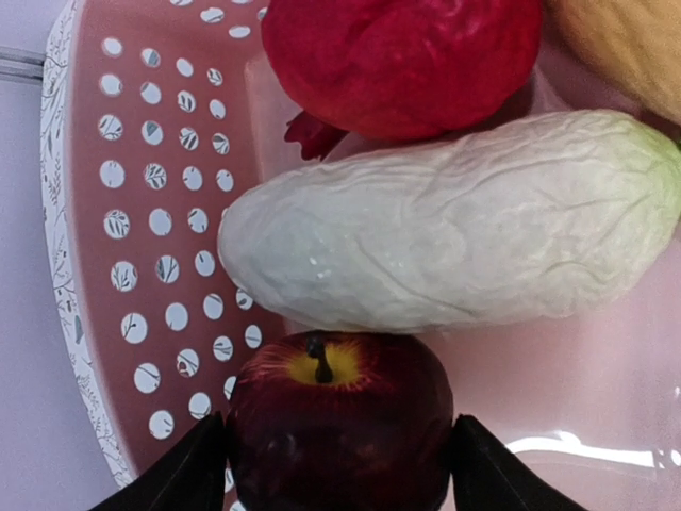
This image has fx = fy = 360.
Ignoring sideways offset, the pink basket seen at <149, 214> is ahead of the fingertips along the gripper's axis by 1.2 inches.
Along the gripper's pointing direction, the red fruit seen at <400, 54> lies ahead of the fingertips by 0.5 inches.
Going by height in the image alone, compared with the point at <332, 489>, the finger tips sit higher.
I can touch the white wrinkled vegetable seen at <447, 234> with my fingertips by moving 0.8 inches to the right, 2.4 inches up and 0.0 inches back.
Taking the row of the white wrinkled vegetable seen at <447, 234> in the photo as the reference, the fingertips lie below it.
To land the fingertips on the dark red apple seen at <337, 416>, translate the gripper 0.0 inches to the left, 1.0 inches up and 0.5 inches back.
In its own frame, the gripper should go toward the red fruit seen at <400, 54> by 0.5 inches to the right and 3.7 inches up.
